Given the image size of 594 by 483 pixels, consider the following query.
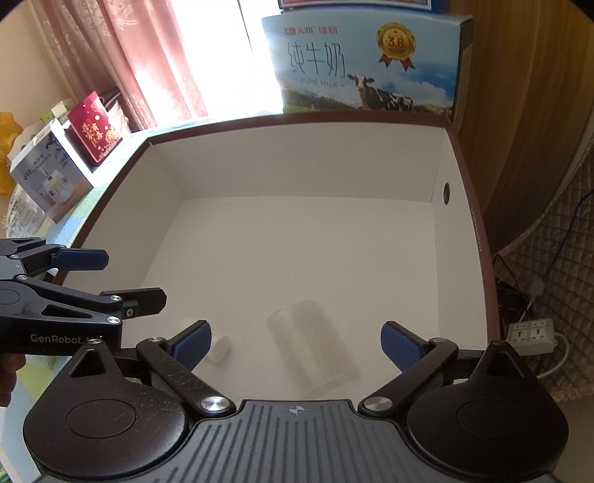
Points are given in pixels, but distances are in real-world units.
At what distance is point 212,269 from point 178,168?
5.68 inches

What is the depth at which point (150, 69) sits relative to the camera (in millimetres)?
1123

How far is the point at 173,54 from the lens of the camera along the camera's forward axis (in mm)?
1027

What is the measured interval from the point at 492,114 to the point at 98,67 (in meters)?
1.962

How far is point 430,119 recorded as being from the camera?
8.24 inches

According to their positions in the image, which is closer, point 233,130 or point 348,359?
point 348,359

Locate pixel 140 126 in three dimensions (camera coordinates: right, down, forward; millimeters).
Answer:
(-971, -817, 1391)

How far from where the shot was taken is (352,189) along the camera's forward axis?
1.009 ft

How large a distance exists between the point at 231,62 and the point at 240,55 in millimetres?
66

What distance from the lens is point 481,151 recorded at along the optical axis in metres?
0.478

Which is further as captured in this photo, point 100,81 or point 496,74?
point 100,81

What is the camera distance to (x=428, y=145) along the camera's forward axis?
0.229 metres

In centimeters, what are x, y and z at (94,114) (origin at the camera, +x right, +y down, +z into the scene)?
(-48.9, -34.4, 47.1)

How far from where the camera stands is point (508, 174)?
1.597ft

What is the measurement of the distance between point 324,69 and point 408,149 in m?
0.178

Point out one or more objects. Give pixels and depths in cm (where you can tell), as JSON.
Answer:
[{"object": "clear plastic cup", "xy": [312, 351]}, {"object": "bottle", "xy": [219, 347], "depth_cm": 25.0}, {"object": "power strip", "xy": [531, 334]}, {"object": "box floor", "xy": [297, 242], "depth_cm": 30.2}]

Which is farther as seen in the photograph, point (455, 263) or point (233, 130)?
point (233, 130)

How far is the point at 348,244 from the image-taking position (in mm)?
289
